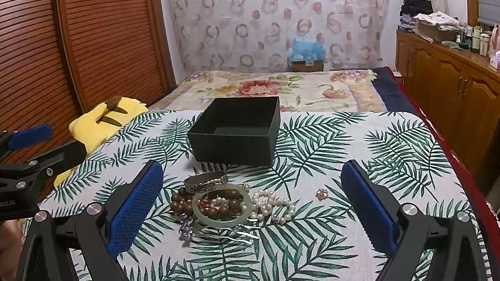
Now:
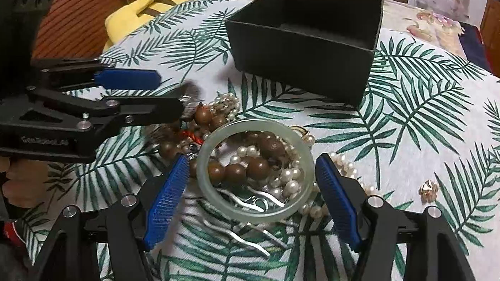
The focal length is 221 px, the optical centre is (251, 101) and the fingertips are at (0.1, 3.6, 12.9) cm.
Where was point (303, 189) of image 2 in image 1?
[248, 208]
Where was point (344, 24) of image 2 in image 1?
[256, 119]
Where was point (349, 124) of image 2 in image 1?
[267, 175]
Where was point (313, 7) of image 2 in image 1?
[234, 113]
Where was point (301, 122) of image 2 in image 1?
[241, 181]
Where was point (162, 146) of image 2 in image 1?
[172, 205]
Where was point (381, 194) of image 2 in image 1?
[292, 202]
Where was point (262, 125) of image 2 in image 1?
[220, 183]
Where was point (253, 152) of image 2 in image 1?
[220, 199]
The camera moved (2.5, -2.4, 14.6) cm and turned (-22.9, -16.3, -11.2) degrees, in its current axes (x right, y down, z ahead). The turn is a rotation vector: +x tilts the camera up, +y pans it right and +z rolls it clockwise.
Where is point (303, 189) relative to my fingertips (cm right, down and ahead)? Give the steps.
In image 1: (248, 208)
Lens distortion: too large to triangulate
Depth ~ 11.3 cm
Right of the camera ~ 2.8 cm
Down from the camera ~ 4.8 cm
Offset = (right, down, depth) - fingertips = (2.8, 4.8, 11.3) - (0.1, 3.6, 12.9) = (2.7, 1.2, -1.6) cm
Between the fingers? maybe
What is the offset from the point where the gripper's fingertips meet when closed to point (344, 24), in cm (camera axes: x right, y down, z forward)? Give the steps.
In image 1: (256, 119)
Lens distortion: too large to triangulate
Depth ~ 24.1 cm
Right of the camera ~ 11.4 cm
Down from the camera ~ -9.5 cm
Offset = (right, down, depth) - fingertips = (11.4, -9.5, 24.1) - (0.1, 3.6, 12.9) = (11.3, -13.1, 11.2) cm
Between the fingers? no
